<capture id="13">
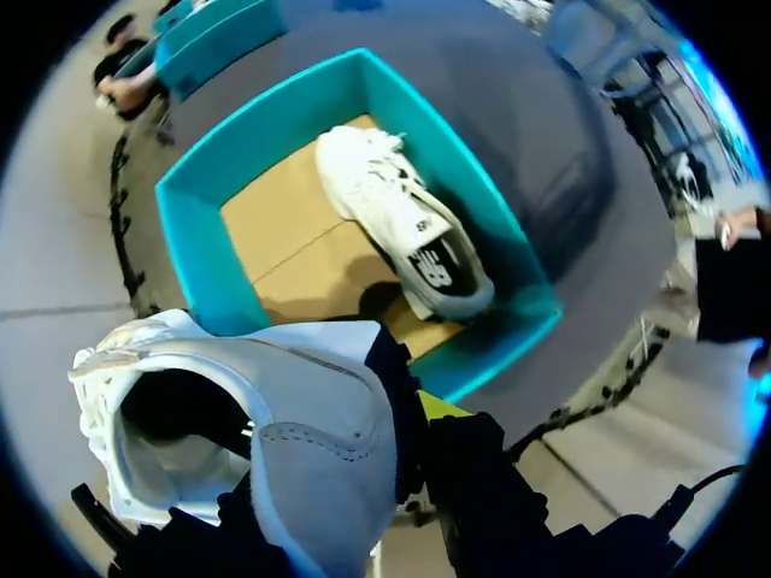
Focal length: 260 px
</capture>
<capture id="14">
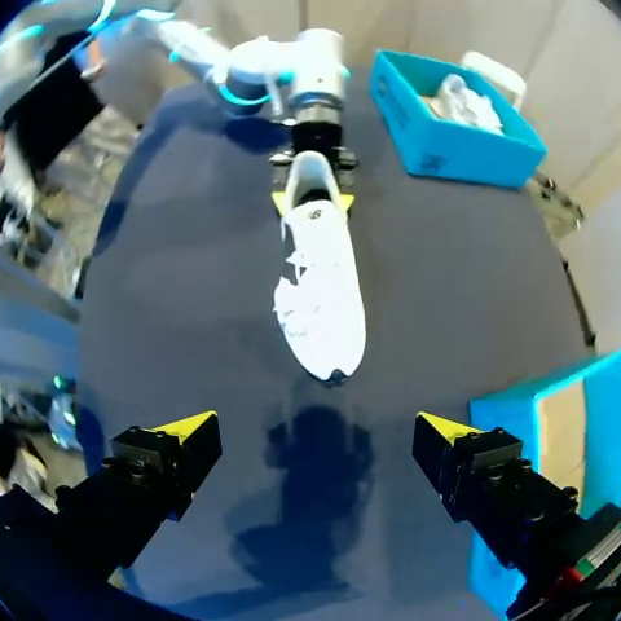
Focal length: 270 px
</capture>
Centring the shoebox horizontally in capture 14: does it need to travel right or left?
left
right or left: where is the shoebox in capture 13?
left
